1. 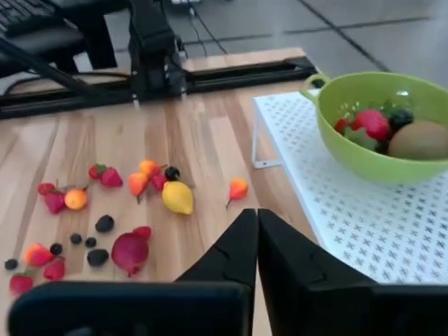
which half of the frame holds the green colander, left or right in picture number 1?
Right

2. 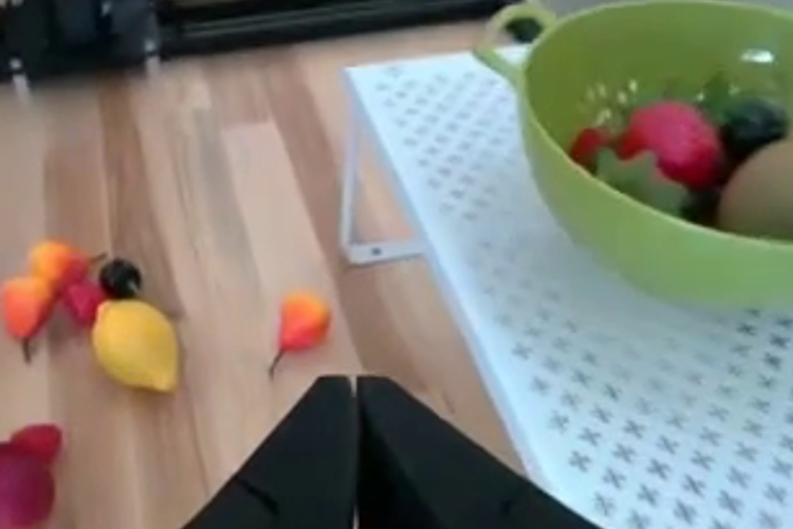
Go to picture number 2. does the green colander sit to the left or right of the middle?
Right

